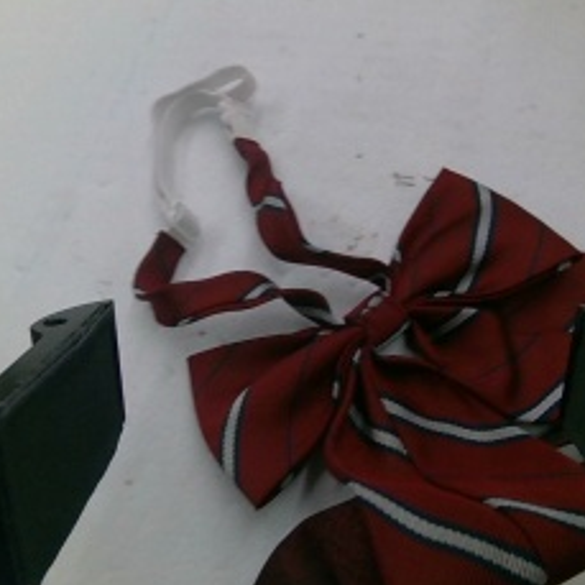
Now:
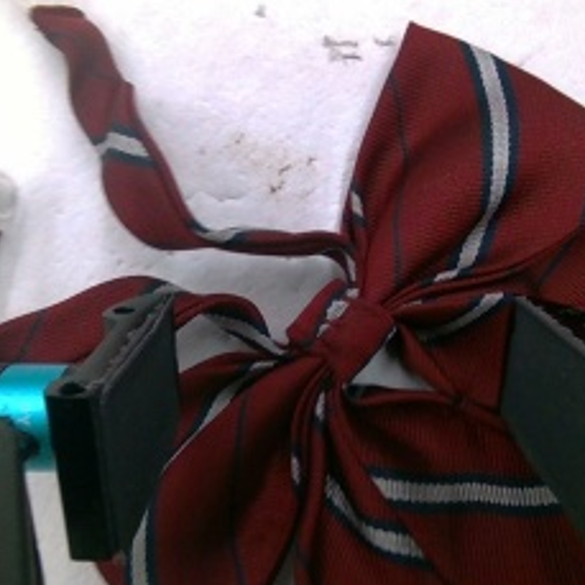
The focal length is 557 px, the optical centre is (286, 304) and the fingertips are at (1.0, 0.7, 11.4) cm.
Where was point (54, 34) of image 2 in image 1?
[244, 151]
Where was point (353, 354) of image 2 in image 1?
[381, 328]
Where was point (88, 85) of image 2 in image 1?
[256, 178]
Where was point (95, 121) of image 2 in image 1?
[257, 195]
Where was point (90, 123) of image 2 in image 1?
[254, 196]
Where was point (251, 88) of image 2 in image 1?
[347, 193]
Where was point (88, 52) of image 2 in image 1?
[259, 162]
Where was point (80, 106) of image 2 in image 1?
[250, 188]
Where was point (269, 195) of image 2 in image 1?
[347, 250]
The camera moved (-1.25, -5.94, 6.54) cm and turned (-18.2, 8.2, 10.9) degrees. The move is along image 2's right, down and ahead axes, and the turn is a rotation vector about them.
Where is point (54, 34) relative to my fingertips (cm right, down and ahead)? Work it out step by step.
In image 1: (244, 151)
Lens distortion: small
Corrected for the turn = (244, 151) rotated by (18.2, -8.2, -10.9) degrees = (96, -50)
Shift in y = -50 − 34 = -84 px
Pixels from centre = -50 − 304 = -354 px
Depth = (focal length × move down − pixels from centre × move ahead) / shift = (557 × (-5.94) − (-354) × 6.54) / (-84) = (-3308.58 − (-2315.16)) / (-84) = -993.42 / (-84) = 11.8 cm
Right of the camera = (x − centre x) × depth / focal length = (54 − 286) × 11.8 / 557 = -4.9 cm
Down from the camera = (y − centre y) × depth / focal length = (34 − 304) × 11.8 / 557 = -5.7 cm
From the fingertips = (right, down, depth) − fingertips = (-4.9, -5.7, 11.8) − (1.0, 0.7, 11.4) = (-5.9, -6.4, 0.4) cm
If I closed now, would that point be between the fingertips? no
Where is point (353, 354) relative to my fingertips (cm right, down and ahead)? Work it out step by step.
In image 1: (381, 328)
Lens distortion: small
Corrected for the turn = (381, 328) rotated by (18.2, -8.2, -10.9) degrees = (288, 137)
Shift in y = 137 − 354 = -217 px
Pixels from centre = 137 − 304 = -167 px
Depth = (focal length × move down − pixels from centre × move ahead) / shift = (557 × (-5.94) − (-167) × 6.54) / (-217) = (-3308.58 − (-1092.18)) / (-217) = -2216.4 / (-217) = 10.2 cm
Right of the camera = (x − centre x) × depth / focal length = (353 − 286) × 10.2 / 557 = 1.2 cm
Down from the camera = (y − centre y) × depth / focal length = (354 − 304) × 10.2 / 557 = 0.9 cm
From the fingertips = (right, down, depth) − fingertips = (1.2, 0.9, 10.2) − (1.0, 0.7, 11.4) = (0.2, 0.2, -1.2) cm
If I closed now, would that point be between the fingertips? yes
